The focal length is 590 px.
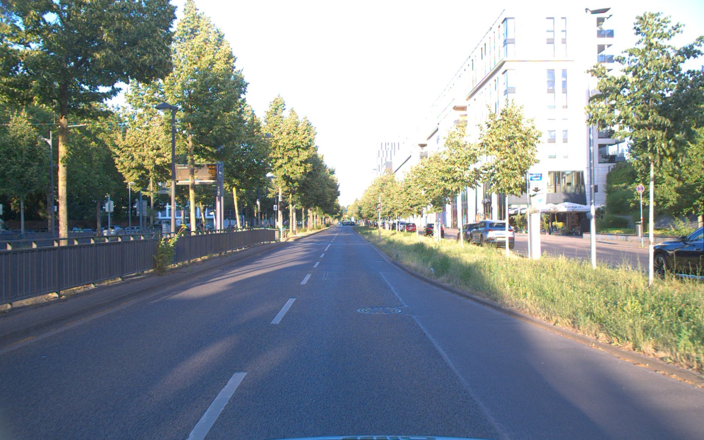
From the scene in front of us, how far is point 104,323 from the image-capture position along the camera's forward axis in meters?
8.89

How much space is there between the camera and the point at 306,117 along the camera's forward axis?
5073 centimetres

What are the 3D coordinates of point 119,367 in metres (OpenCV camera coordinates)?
(-2.52, 1.52, 6.27)

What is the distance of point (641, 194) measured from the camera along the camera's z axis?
34.1m

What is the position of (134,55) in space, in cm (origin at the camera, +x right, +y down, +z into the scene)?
(-409, -281, 1086)

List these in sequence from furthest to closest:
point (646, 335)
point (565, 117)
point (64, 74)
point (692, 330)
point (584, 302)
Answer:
point (565, 117) > point (64, 74) > point (584, 302) > point (646, 335) > point (692, 330)

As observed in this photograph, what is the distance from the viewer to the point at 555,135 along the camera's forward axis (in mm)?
70682

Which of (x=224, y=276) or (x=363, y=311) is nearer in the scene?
(x=363, y=311)

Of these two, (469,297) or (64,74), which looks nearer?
(64,74)

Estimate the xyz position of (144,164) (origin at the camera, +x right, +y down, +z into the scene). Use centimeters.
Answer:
(-1764, -406, 4897)

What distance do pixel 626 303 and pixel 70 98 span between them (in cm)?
1088

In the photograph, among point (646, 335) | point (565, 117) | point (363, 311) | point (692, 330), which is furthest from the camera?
point (565, 117)

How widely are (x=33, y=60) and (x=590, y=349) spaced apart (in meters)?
10.5

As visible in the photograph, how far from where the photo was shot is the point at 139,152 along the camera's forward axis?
49548 mm

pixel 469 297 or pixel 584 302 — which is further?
pixel 469 297

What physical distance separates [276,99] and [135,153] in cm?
1240

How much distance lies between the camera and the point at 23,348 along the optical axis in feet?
23.5

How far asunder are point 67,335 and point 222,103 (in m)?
13.3

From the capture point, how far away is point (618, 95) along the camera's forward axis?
1222cm

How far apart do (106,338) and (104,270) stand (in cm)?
464

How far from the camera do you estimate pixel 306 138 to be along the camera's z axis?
1915 inches

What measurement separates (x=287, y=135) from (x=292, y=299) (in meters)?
37.2

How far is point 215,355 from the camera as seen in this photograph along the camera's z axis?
6.70m
